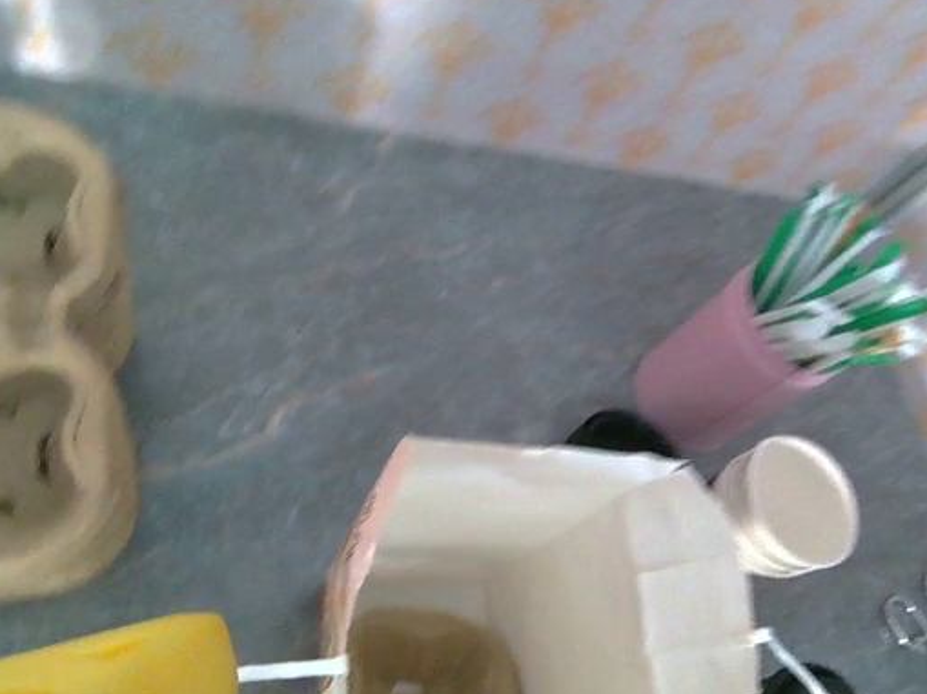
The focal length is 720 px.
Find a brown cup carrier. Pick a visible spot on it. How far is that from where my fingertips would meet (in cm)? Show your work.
Where the fingertips would meet: pixel (579, 649), depth ~ 9.4 cm
Brown cup carrier: pixel (66, 478), depth ~ 31.2 cm
Ahead = object depth - fingertip depth = 31.2 - 9.4 = 21.8 cm
Right of the fingertips ~ -22.2 cm
Down from the fingertips ~ 0.7 cm
Total distance = sqrt(ahead**2 + right**2 + down**2) = sqrt(21.8**2 + (-22.2)**2 + 0.7**2) = 31.1 cm
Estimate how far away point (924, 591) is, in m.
0.683
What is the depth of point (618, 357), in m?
0.640
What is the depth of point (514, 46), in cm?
58.5
